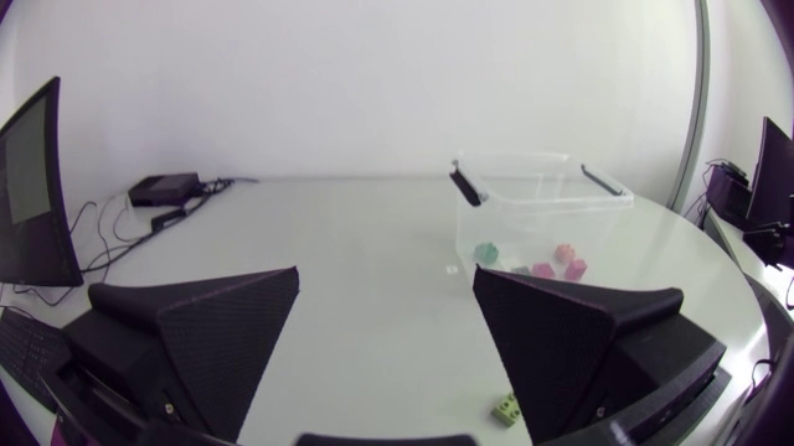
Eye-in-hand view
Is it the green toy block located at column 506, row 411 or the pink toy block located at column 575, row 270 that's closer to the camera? the green toy block
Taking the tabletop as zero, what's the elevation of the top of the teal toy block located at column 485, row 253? Its top is 8.7 cm up.
